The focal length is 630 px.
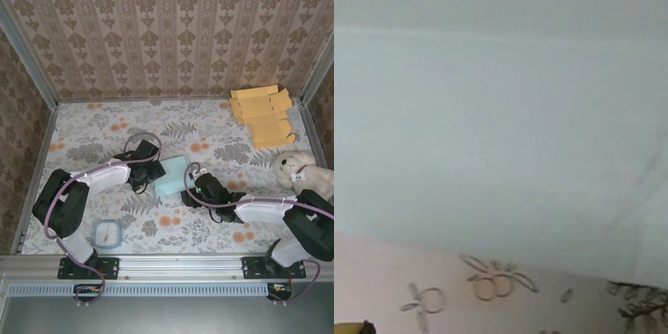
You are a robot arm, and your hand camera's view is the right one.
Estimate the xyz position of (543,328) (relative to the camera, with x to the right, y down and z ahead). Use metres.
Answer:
(0.009, 0.035, 0.140)

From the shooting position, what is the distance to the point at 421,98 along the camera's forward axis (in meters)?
0.119

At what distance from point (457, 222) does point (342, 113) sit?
0.032 m

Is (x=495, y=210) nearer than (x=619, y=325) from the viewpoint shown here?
Yes

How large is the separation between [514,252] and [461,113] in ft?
0.089

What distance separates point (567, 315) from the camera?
0.456 ft

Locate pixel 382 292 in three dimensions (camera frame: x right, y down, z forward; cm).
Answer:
(-2.8, 2.9, 15.1)

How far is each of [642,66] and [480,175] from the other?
3.5 cm

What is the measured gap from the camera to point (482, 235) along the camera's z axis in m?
0.111

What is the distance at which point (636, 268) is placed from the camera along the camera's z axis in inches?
4.06

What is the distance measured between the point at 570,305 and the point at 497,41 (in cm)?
6.1

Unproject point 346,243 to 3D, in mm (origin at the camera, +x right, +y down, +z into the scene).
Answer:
(-38, 18, 157)

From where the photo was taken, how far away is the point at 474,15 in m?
0.119

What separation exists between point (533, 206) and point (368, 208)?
3.1cm

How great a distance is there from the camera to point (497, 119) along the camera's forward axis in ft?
0.373

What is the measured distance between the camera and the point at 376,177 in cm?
11.9

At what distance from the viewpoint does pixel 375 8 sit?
0.125m

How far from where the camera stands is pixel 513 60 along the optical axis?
0.115 meters

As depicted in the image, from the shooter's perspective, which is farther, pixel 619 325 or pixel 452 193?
pixel 619 325

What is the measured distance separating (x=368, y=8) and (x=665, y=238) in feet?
0.240
